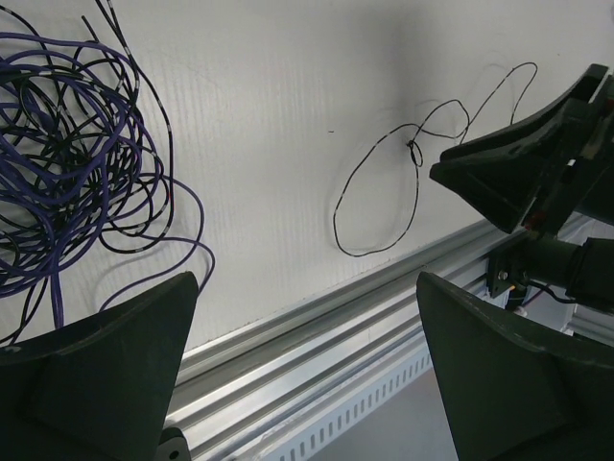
What depth does the camera see the surface at column 468, row 264 at in cm?
approximately 45.2 centimeters
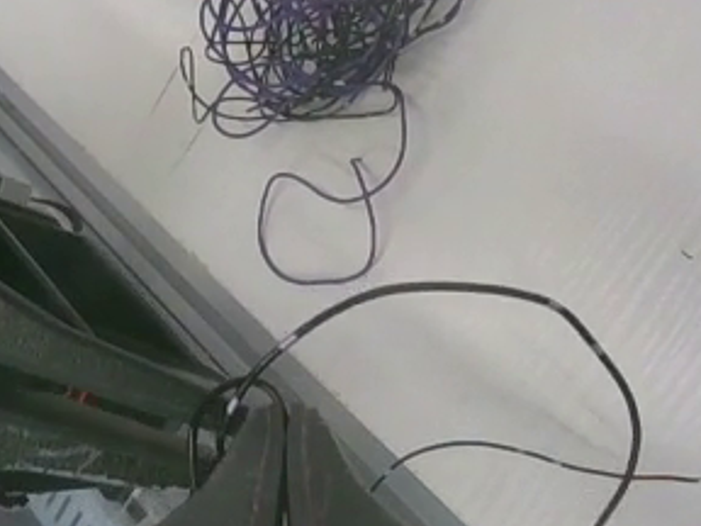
What depth does the camera see the surface at column 183, row 208 at in cm?
approximately 49.1 centimeters
